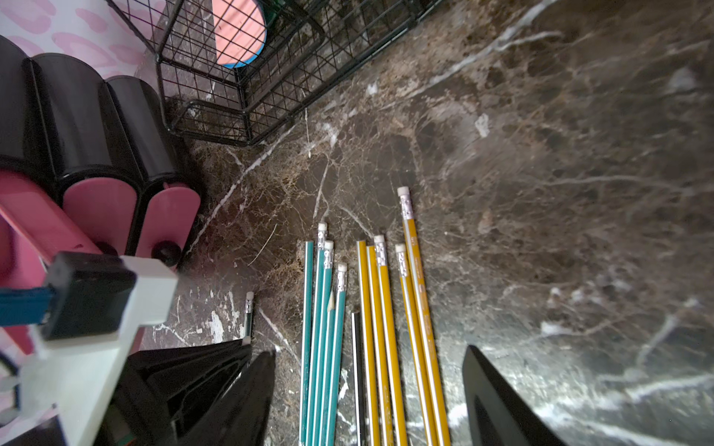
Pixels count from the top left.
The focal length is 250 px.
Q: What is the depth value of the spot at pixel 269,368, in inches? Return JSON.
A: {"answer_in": 3.8}
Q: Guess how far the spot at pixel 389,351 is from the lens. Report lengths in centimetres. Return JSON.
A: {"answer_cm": 16.8}
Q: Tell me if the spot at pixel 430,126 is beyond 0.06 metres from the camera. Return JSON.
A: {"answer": true}
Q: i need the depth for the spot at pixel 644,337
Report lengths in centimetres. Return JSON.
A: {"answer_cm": 10.4}
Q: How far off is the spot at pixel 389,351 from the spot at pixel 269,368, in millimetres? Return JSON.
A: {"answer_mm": 96}
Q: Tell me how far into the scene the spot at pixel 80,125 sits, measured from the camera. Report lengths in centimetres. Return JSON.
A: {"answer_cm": 25.5}
